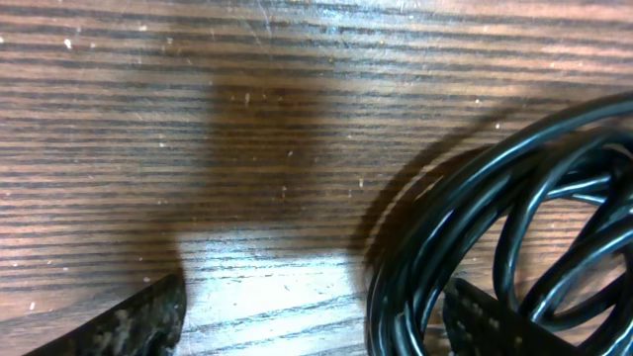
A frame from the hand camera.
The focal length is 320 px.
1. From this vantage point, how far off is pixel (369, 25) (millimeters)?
79 mm, roughly.
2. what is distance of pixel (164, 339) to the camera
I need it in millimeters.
It's 86 mm away.
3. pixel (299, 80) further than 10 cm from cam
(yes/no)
no
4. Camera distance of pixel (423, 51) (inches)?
It's about 3.3 in away.
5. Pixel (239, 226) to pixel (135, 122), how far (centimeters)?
~3.8 cm
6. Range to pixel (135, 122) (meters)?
0.080 m, roughly.
